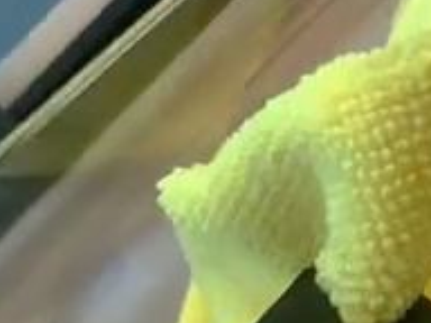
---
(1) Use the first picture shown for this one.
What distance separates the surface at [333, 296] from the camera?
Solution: I'd estimate 0.090 metres.
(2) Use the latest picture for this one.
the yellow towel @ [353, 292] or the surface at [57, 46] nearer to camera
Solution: The yellow towel @ [353, 292] is closer.
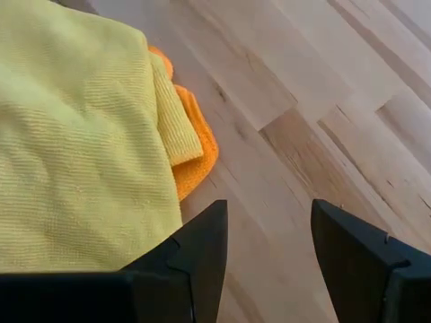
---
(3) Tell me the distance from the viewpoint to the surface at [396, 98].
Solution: Roughly 0.235 metres.
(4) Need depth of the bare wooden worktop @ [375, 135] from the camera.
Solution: Its depth is about 0.226 metres.
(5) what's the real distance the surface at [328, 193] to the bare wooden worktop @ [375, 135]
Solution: About 0.065 metres.
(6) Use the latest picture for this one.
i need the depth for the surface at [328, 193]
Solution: Close to 0.215 metres.
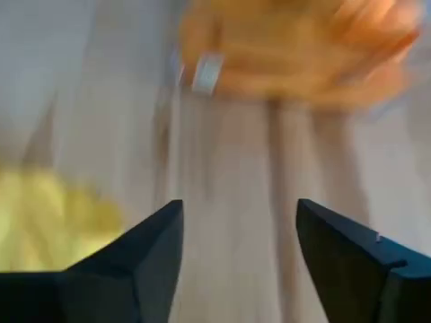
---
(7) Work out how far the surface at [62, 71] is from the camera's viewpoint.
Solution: I'd estimate 0.282 metres.
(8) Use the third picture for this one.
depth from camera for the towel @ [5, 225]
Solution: That's 0.197 metres.
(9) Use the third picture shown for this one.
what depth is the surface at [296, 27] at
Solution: It's 0.212 metres away.
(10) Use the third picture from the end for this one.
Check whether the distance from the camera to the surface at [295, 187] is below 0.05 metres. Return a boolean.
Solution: False
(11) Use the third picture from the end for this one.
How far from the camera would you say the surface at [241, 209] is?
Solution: Estimated at 0.110 metres.
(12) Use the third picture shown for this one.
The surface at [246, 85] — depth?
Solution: Looks like 0.268 metres.
